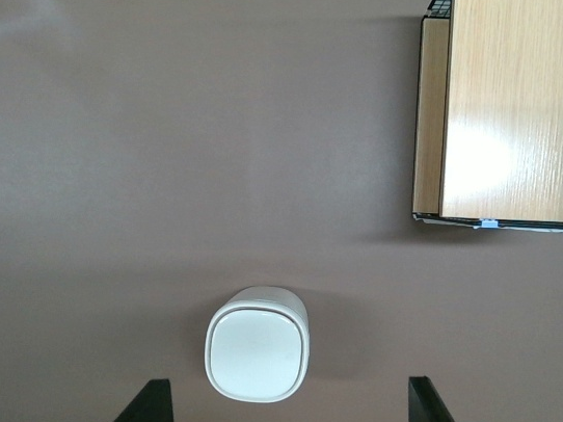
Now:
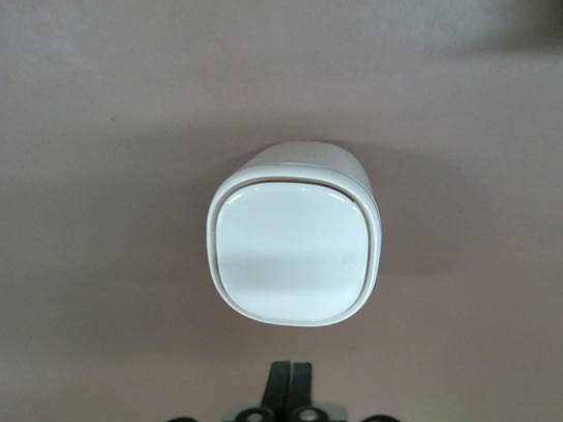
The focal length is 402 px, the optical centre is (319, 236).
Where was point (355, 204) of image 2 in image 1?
[295, 325]
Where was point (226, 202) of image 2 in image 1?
[220, 321]
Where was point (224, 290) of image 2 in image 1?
[212, 374]
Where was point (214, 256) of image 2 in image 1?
[209, 352]
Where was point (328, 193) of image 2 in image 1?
[279, 317]
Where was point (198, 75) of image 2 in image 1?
[205, 243]
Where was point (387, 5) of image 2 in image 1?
[319, 214]
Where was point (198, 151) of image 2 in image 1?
[198, 288]
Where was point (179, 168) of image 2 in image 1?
[182, 299]
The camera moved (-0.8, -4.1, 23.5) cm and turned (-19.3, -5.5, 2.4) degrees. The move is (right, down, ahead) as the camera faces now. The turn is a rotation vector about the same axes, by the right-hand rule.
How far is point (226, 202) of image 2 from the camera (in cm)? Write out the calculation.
Same point in image 1: (220, 321)
Lens distortion: small
With the camera's turn undone = (220, 321) rotated by (19.3, 5.5, -2.4) degrees = (262, 187)
Shift in x = 262 - 226 = 36 px
Pixels from centre = 262 - 319 = -57 px
Depth = (focal length × move right - pixels from centre × move ahead) / shift = (402 × (-0.8) - (-57) × 23.5) / 36 = (-321.6 - (-1339.5)) / 36 = 1017.9 / 36 = 28.3 cm
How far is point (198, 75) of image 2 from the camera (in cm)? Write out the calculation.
Same point in image 1: (205, 243)
Lens distortion: small
With the camera's turn undone = (205, 243) rotated by (19.3, 5.5, -2.4) degrees = (239, 109)
Shift in x = 239 - 198 = 41 px
Pixels from centre = 239 - 319 = -80 px
Depth = (focal length × move right - pixels from centre × move ahead) / shift = (402 × (-0.8) - (-80) × 23.5) / 41 = (-321.6 - (-1880)) / 41 = 1558.4 / 41 = 38.0 cm
